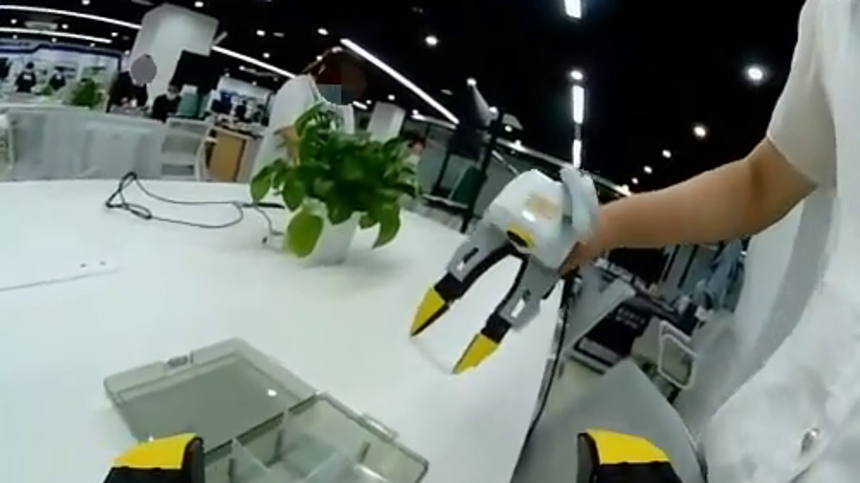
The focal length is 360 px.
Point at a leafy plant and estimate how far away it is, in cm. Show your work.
Pixel: (347, 173)
Edge pixels: (300, 256), (359, 133)
Size in pixels = sqrt((359 - 300)^2 + (256 - 133)^2) = 136 px
Actual size ≈ 27.5 cm
Depth = focal length * actual size / size in pixels = 360 * 27.5 / 136 = 72.8 cm
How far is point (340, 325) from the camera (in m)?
0.540
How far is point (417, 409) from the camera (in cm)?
40.5
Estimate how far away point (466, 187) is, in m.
2.151
